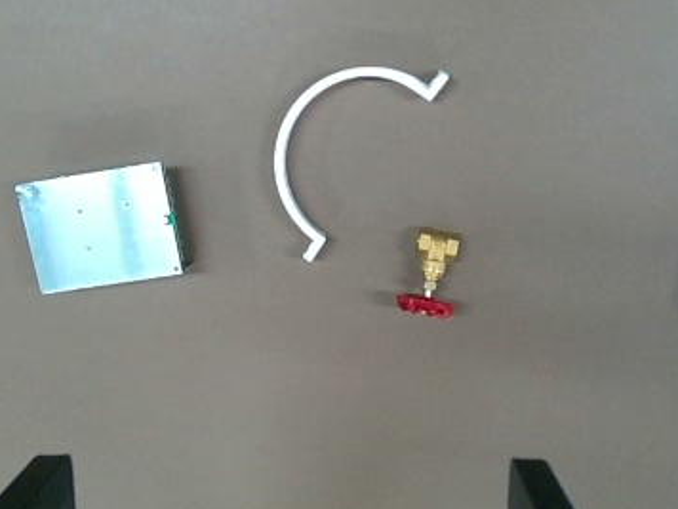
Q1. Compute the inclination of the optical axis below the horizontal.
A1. 77 deg

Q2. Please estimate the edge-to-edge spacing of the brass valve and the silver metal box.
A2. 20.0 cm

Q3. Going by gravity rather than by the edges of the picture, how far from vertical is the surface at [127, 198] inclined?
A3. 89 deg

